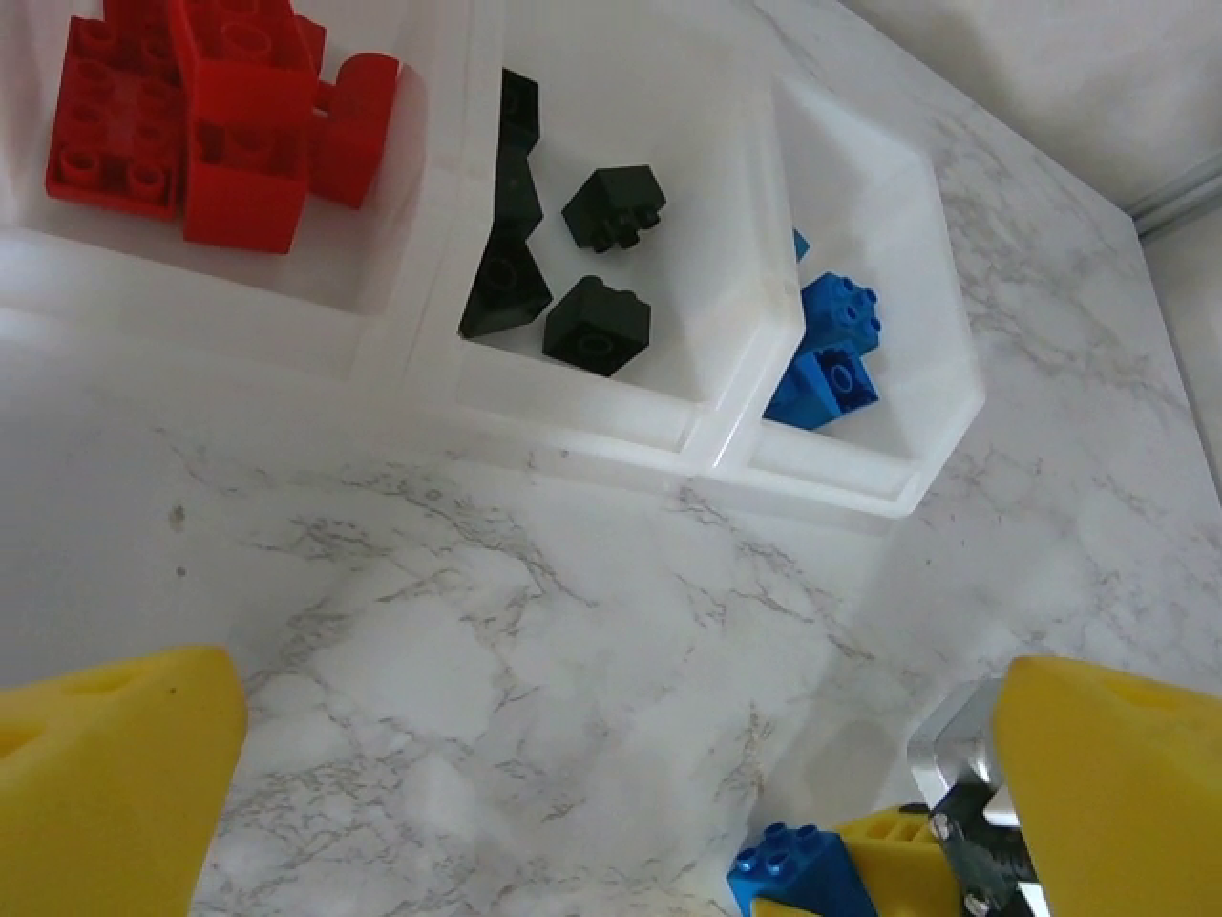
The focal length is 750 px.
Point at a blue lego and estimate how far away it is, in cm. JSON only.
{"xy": [799, 868], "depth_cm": 25.2}
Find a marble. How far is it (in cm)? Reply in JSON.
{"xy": [537, 692], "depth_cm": 25.6}
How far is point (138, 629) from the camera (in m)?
0.203
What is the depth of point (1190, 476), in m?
0.610
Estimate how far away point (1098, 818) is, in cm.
7.5
